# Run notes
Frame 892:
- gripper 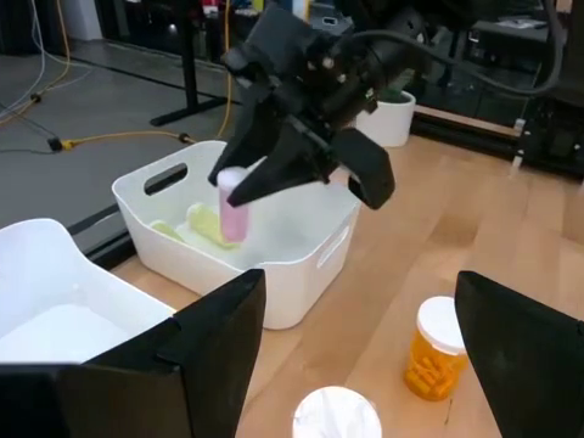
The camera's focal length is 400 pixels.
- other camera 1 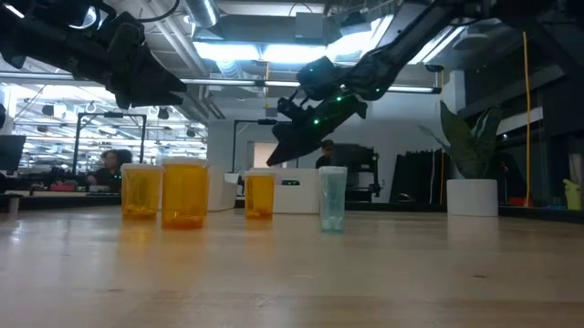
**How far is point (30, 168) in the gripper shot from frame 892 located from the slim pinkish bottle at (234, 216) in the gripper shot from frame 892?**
It's about 243.8 cm.

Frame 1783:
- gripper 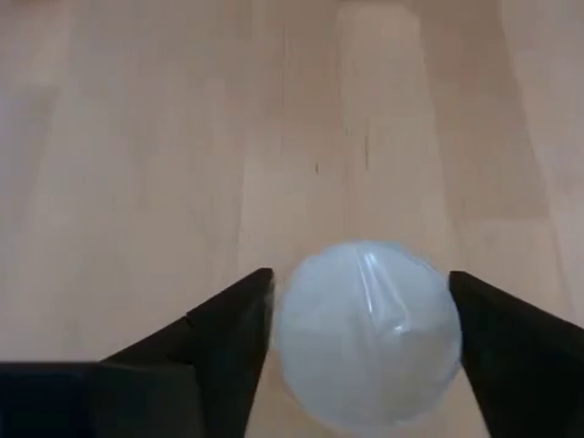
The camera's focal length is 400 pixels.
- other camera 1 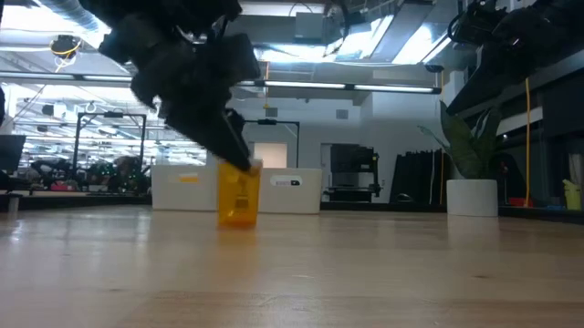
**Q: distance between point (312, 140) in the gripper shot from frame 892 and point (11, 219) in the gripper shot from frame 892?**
~207.1 cm

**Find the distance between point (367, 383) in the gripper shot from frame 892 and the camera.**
28.4 cm.

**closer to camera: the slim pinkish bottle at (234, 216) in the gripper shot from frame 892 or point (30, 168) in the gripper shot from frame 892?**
The slim pinkish bottle at (234, 216) in the gripper shot from frame 892 is nearer the lens.

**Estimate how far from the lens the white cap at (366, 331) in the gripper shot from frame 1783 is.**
Its depth is about 8.8 cm.

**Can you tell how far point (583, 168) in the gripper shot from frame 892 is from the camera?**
Maybe 56.9 cm.

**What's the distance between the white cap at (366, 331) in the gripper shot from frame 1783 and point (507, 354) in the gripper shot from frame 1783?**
I get 2.9 cm.

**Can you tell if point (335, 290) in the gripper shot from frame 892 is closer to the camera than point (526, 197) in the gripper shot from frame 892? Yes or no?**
Yes.

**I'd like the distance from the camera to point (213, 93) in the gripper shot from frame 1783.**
Close to 18.9 cm.

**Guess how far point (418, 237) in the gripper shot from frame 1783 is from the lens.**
Point (418, 237) in the gripper shot from frame 1783 sits about 16.1 cm away.

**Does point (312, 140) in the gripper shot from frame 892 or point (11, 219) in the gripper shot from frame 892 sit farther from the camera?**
That's point (11, 219) in the gripper shot from frame 892.

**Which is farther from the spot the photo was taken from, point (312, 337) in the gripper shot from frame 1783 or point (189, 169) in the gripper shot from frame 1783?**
Point (189, 169) in the gripper shot from frame 1783 is the more distant one.

